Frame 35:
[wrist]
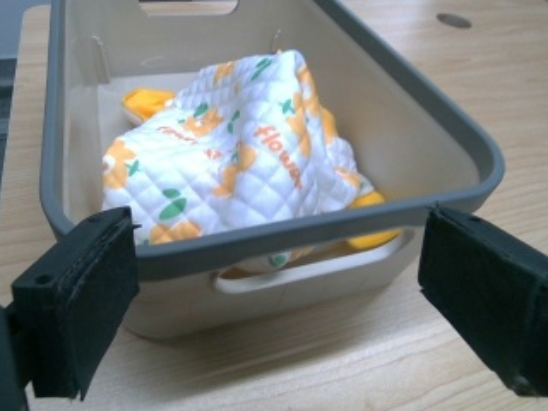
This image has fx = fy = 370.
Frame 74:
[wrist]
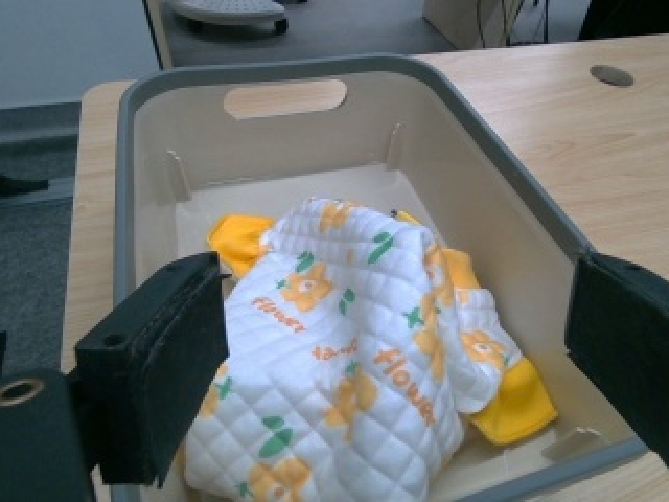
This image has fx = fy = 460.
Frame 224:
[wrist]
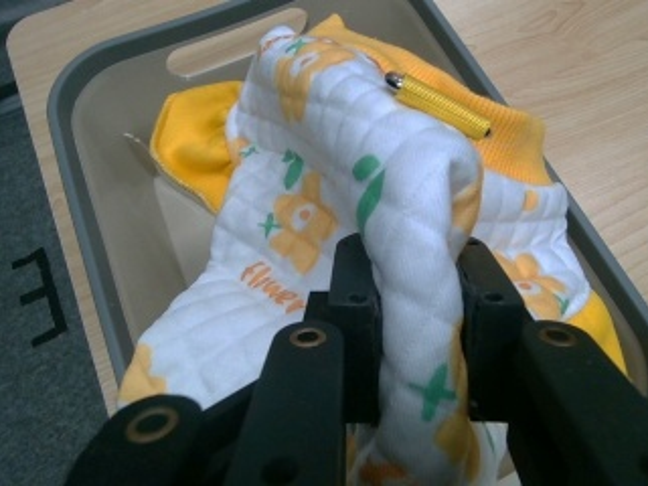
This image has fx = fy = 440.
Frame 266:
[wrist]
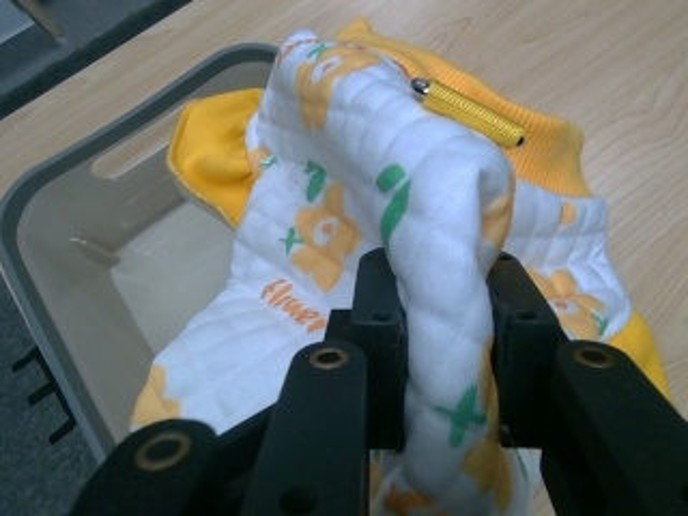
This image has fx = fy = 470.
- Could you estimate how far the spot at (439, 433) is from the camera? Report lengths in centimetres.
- 7.8 cm.
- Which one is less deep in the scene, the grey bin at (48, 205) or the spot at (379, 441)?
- The spot at (379, 441).
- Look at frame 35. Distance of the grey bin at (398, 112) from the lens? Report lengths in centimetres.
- 23.0 cm.
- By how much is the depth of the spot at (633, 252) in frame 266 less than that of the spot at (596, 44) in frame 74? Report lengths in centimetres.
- 25.0 cm.
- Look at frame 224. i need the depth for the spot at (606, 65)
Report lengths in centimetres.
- 30.1 cm.
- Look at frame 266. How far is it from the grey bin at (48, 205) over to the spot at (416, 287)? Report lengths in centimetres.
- 28.9 cm.
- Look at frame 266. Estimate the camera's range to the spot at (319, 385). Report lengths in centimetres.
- 6.7 cm.
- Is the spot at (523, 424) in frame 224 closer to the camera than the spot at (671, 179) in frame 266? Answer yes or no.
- Yes.
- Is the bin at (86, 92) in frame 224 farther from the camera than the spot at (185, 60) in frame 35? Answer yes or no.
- No.
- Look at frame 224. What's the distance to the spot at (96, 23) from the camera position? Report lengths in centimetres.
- 35.7 cm.
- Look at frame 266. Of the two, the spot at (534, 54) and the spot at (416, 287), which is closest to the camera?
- The spot at (416, 287).
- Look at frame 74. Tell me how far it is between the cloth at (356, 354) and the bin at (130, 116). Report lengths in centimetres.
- 17.9 cm.
